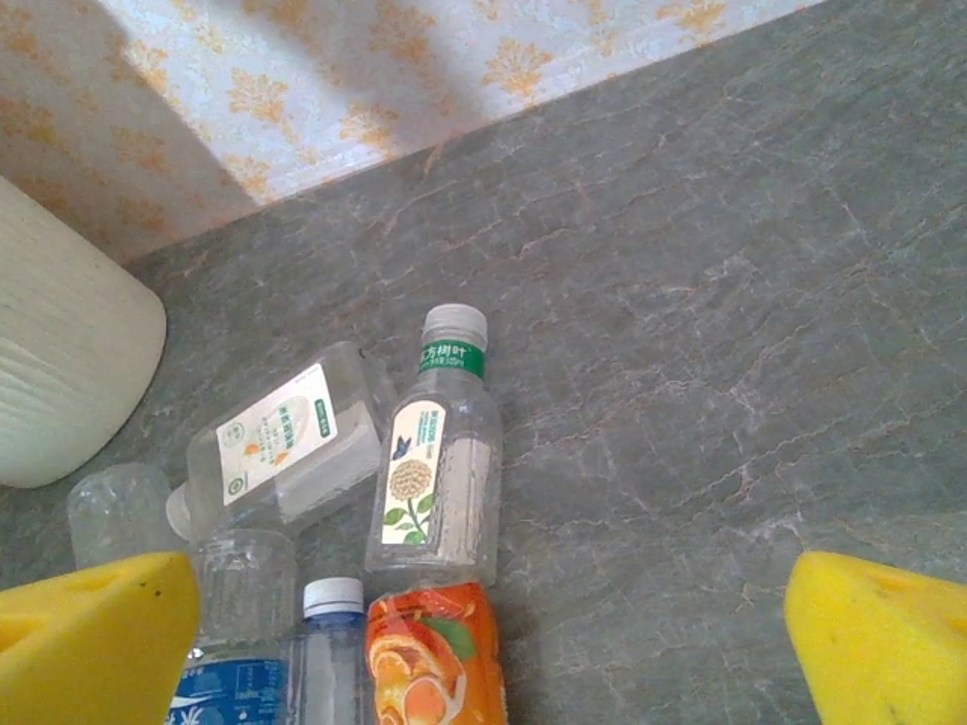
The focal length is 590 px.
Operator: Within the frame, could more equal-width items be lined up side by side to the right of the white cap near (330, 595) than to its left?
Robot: Yes.
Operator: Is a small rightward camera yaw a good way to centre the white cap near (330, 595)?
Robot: No.
